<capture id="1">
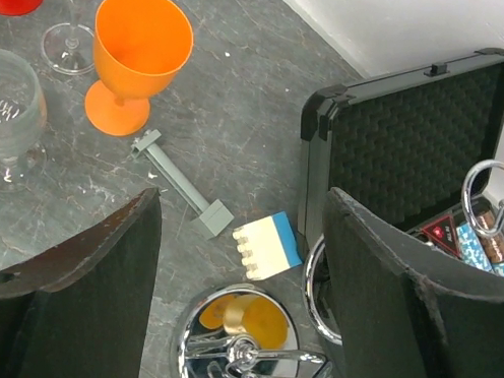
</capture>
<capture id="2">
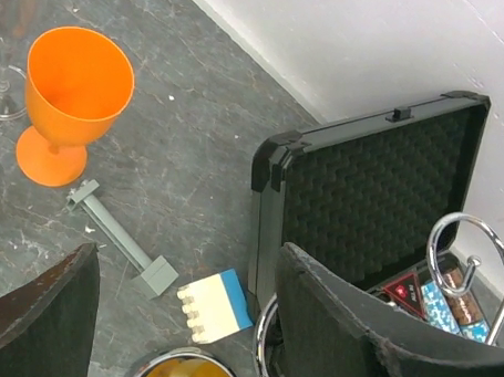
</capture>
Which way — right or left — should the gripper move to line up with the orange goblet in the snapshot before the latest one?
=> left
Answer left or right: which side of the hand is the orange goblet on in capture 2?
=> left
